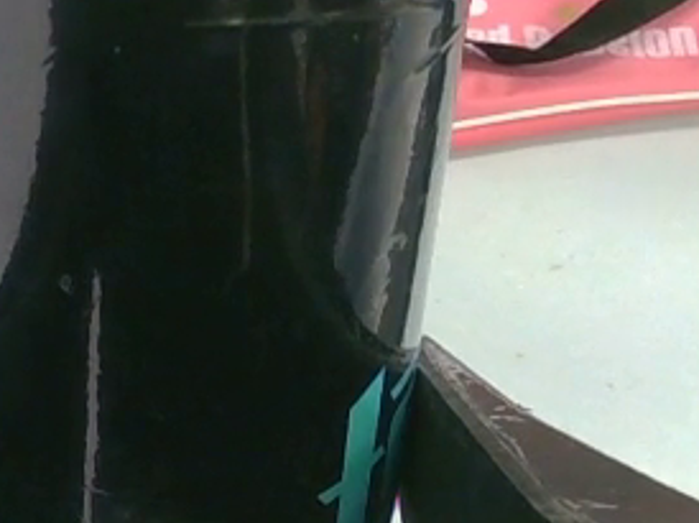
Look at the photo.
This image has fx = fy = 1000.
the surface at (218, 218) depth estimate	4 inches
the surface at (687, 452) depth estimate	15 inches
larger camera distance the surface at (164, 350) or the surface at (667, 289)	the surface at (667, 289)
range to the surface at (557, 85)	17 inches
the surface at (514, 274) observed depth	16 inches
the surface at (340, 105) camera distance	4 inches
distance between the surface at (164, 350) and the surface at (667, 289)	13 inches
